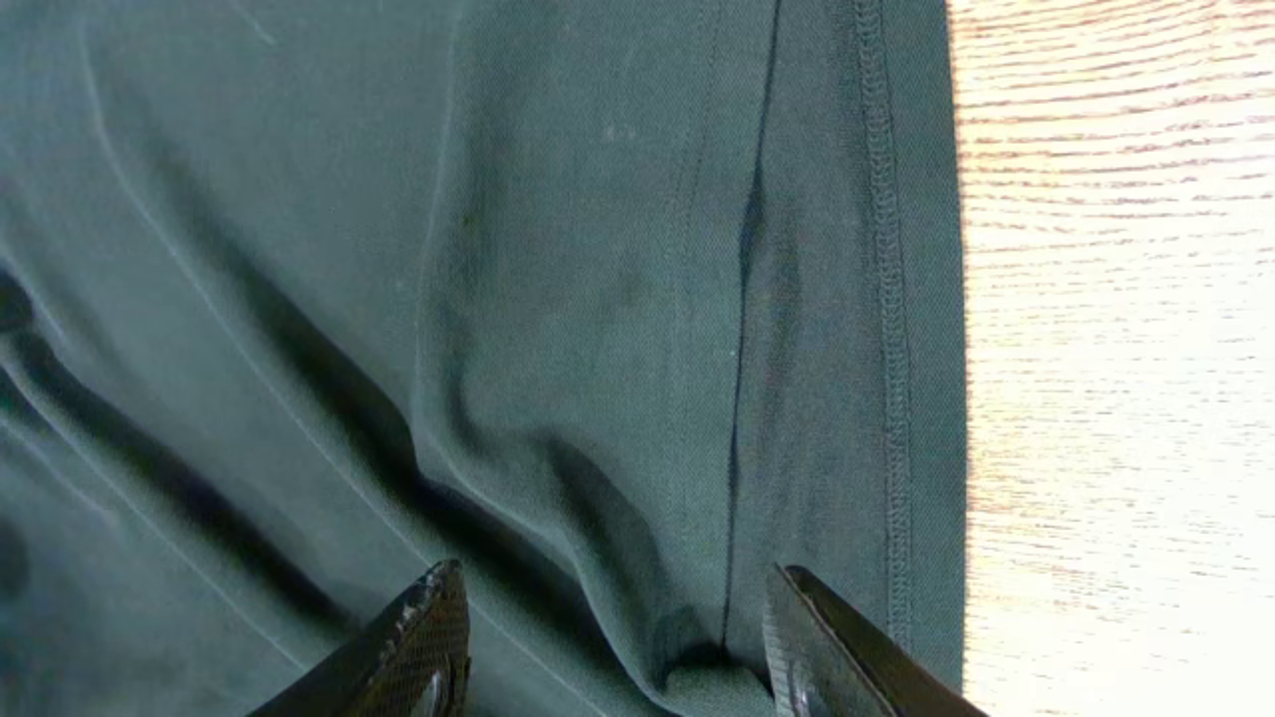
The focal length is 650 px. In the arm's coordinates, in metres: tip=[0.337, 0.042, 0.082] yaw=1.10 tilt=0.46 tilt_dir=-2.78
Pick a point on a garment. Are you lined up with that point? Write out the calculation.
Garment: at (481, 269)
Going straight down, the gripper lands at: (746, 440)
Error right in the image ≈ -0.087 m
Error up in the image ≈ 0.048 m
Image right, in the arm's axes = (cos(yaw), sin(yaw)) = (cos(1.10), sin(1.10)) = (0.454, 0.891)
Image up, in the arm's axes = (-sin(yaw), cos(yaw)) = (-0.891, 0.454)
Move = error right * image right + error up * image up = -0.087 * (0.454, 0.891) + 0.048 * (-0.891, 0.454) = (-0.082, -0.056) m
Target = tip + move = (0.337, 0.042) + (-0.082, -0.056) = (0.255, -0.014) m
Length of the move = sqrt((-0.082)^2 + (-0.056)^2) = 0.099 m
Lined up (within 0.02 m)? 0.099 >= 0.02, so no
